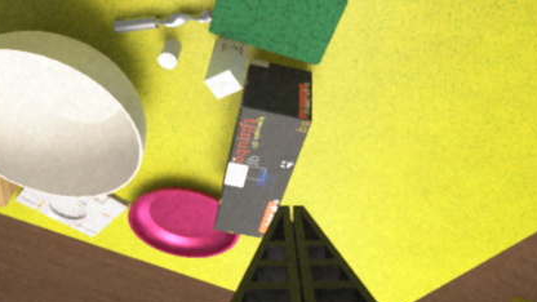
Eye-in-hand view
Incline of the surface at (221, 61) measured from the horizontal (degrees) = 90
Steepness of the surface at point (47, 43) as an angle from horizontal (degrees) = 81
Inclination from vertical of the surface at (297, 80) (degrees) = 0
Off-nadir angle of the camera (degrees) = 45
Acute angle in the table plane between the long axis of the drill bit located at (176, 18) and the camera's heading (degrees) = 77
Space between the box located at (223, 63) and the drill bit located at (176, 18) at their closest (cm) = 1.9
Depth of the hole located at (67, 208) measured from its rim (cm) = 0.6
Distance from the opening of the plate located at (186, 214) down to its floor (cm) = 1.6
